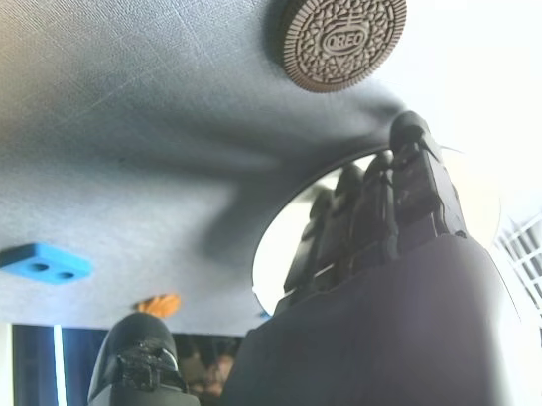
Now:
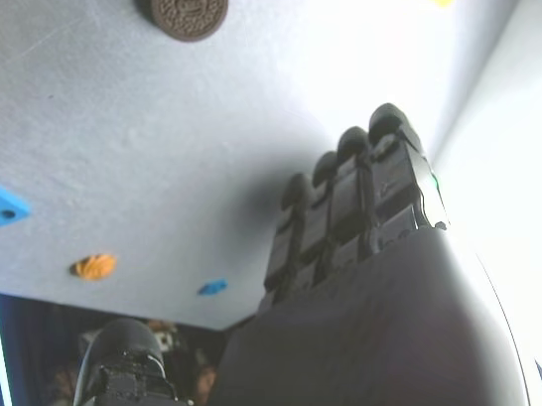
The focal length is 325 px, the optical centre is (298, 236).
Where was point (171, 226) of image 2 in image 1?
[245, 270]
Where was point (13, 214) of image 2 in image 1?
[72, 275]
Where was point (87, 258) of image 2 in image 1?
[151, 298]
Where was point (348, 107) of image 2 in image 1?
[490, 153]
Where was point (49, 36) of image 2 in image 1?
[123, 86]
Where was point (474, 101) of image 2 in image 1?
out of view
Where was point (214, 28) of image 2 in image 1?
[366, 73]
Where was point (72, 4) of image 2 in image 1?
[162, 41]
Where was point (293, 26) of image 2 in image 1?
[469, 62]
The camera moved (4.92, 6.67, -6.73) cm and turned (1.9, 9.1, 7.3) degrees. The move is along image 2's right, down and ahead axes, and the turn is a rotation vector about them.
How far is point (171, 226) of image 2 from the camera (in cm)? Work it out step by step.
In image 1: (245, 270)
Lens distortion: small
Corrected for the turn = (245, 270) rotated by (-1.9, -9.1, -7.3) degrees = (196, 293)
Parallax in y = 293 - 226 = 67 px
Pixels from centre = 293 - 236 = 57 px
Depth = (focal length * move down - pixels from centre * move ahead) / parallax = (325 * 6.67 - 57 * (-6.73)) / 67 = (2167.75 - (-383.61)) / 67 = 2551.36 / 67 = 38.1 cm
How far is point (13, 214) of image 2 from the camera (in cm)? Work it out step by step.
In image 1: (72, 275)
Lens distortion: small
Corrected for the turn = (72, 275) rotated by (-1.9, -9.1, -7.3) degrees = (-8, 328)
Parallax in y = 328 - 214 = 114 px
Pixels from centre = 328 - 236 = 92 px
Depth = (focal length * move down - pixels from centre * move ahead) / parallax = (325 * 6.67 - 92 * (-6.73)) / 114 = (2167.75 - (-619.16)) / 114 = 2786.91 / 114 = 24.4 cm
